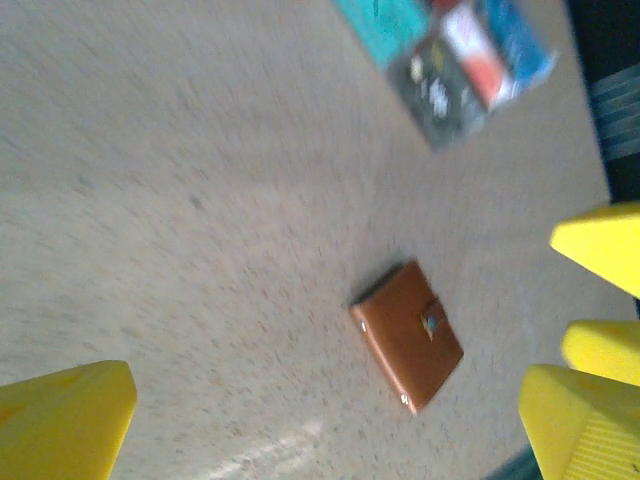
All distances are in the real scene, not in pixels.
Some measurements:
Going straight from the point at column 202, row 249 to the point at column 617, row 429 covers 23.4 cm.
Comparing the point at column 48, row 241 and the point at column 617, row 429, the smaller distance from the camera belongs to the point at column 617, row 429.
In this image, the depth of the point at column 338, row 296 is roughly 30.9 cm.
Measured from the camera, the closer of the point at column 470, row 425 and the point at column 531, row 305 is the point at column 470, row 425.
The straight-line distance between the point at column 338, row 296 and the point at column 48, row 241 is 19.6 cm.
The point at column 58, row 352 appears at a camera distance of 20.8 cm.
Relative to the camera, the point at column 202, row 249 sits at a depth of 25.8 cm.
